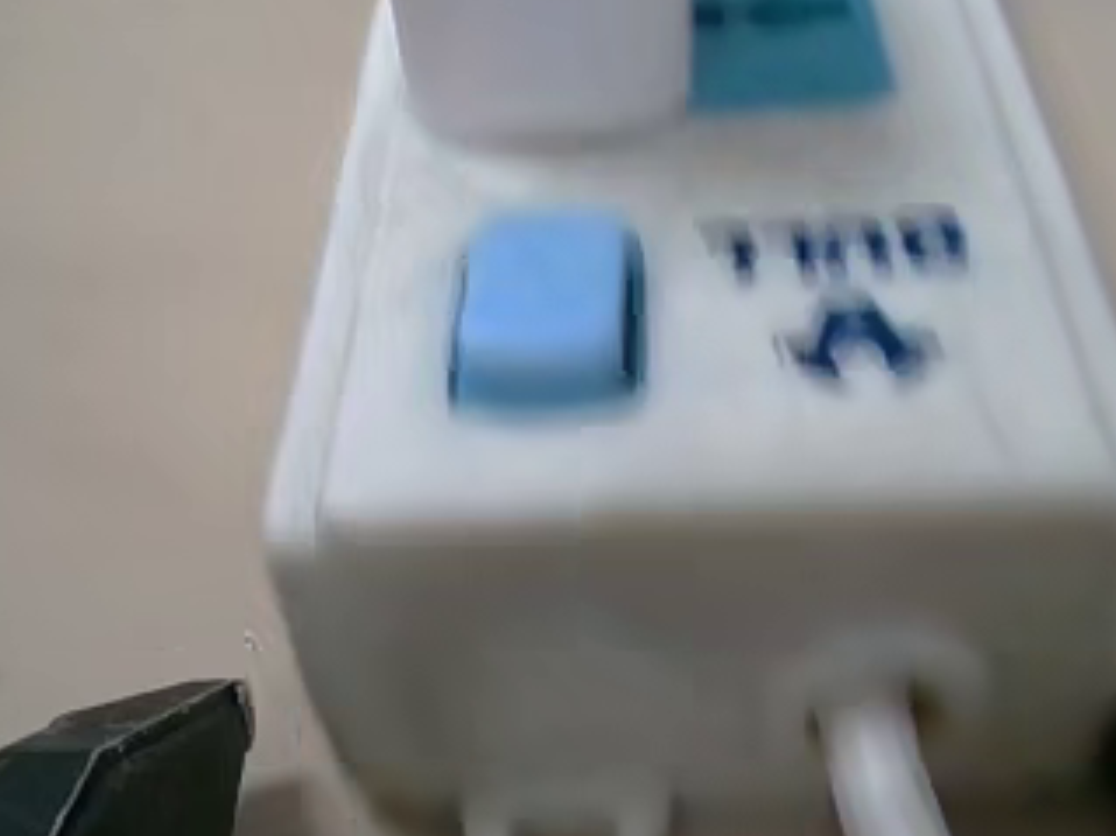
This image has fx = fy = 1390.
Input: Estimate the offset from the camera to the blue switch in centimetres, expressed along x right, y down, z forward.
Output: (-0.1, -2.0, 8.9)
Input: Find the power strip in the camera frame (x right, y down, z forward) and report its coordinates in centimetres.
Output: (0.9, -1.0, 8.3)
